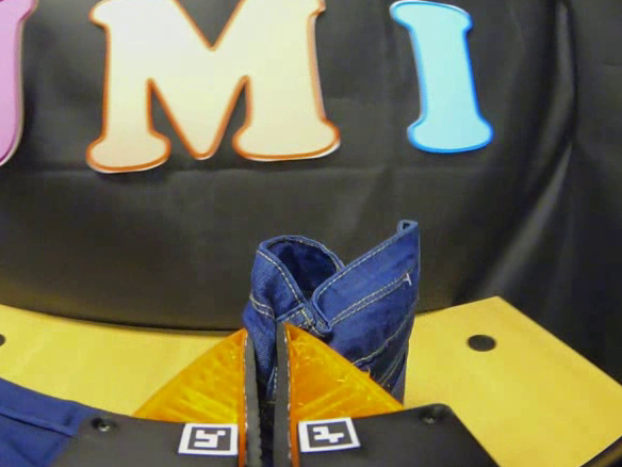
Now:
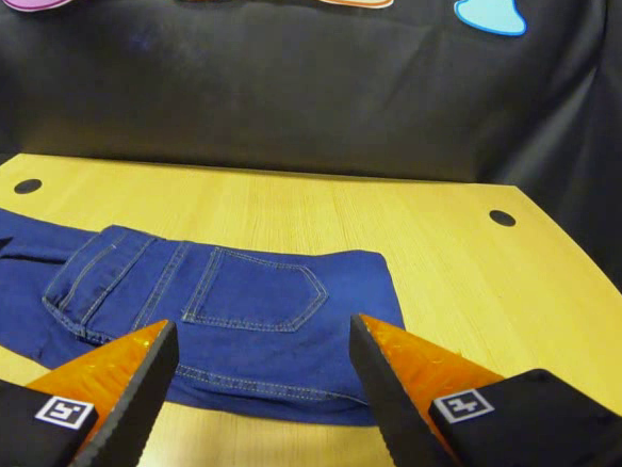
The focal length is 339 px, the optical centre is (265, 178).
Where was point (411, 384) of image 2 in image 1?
on the gripper
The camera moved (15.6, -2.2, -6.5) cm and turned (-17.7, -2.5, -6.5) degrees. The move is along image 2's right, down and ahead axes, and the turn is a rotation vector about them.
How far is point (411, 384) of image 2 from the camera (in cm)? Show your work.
Same point in image 1: it moves with the camera, so can't triangulate
Estimated depth ≈ 8.3 cm
